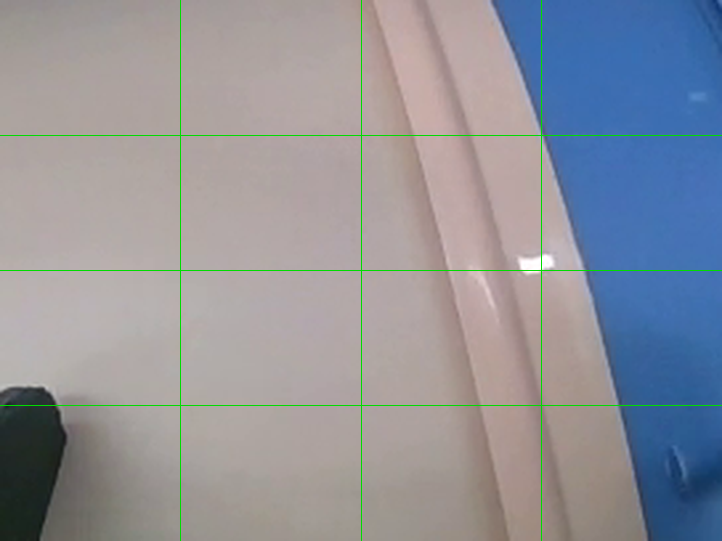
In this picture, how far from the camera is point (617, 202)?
Roughly 16.0 centimeters
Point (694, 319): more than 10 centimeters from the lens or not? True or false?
True
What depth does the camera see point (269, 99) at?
Roughly 17.3 centimeters
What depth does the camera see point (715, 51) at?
Roughly 16.9 centimeters
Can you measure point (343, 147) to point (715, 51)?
Roughly 5.8 centimeters
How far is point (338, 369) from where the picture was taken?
Roughly 15.7 centimeters
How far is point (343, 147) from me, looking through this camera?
Roughly 16.7 centimeters
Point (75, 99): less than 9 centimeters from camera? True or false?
False
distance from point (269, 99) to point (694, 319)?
Roughly 7.0 centimeters
